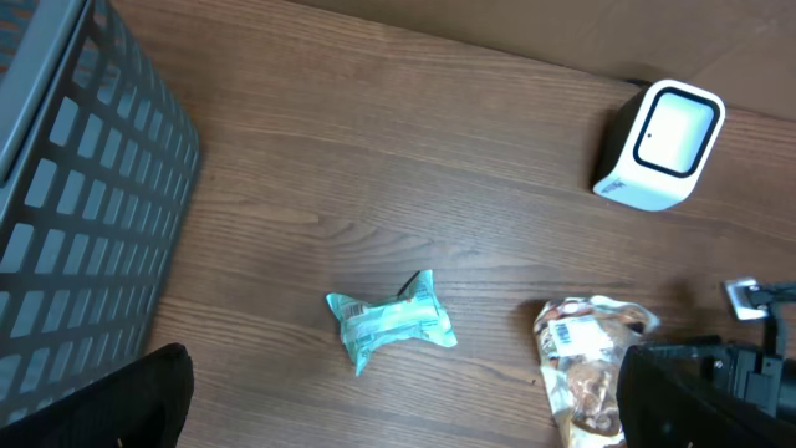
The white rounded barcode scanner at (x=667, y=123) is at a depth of 42.2cm.
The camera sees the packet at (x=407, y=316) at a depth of 40.6cm.
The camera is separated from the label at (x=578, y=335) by 42.7cm.
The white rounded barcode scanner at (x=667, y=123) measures 10.7cm across.
